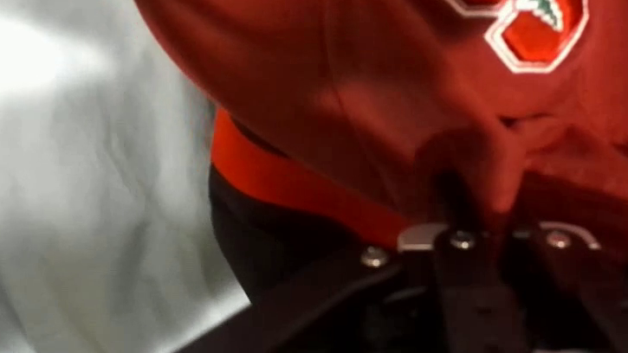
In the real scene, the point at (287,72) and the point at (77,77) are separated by 0.138m, point to point.
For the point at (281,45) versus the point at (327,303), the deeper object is the point at (281,45).
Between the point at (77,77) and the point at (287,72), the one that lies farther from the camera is the point at (77,77).
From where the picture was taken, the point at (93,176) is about 0.272m away.
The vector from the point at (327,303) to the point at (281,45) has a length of 0.073m.
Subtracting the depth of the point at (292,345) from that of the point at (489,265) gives 0.021m.
